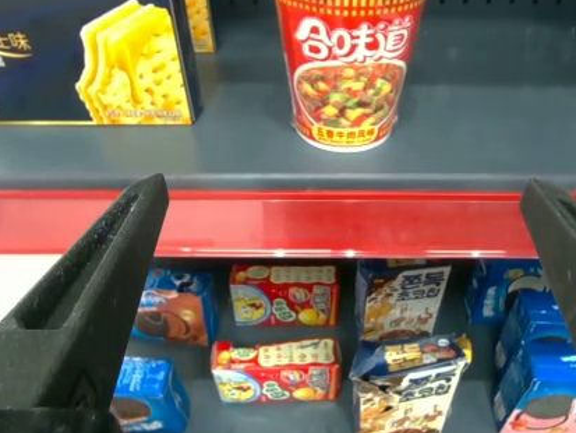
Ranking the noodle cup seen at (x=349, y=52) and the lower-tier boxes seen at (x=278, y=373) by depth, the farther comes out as the lower-tier boxes.
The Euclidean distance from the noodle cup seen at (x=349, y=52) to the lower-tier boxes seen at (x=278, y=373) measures 0.406 m.
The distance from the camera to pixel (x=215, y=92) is 0.348 m.
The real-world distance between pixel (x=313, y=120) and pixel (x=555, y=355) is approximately 0.399 m.
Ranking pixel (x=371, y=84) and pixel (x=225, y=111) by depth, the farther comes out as pixel (x=225, y=111).
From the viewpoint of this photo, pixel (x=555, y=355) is 0.479 m away.
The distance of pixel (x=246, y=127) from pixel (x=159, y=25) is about 0.081 m.
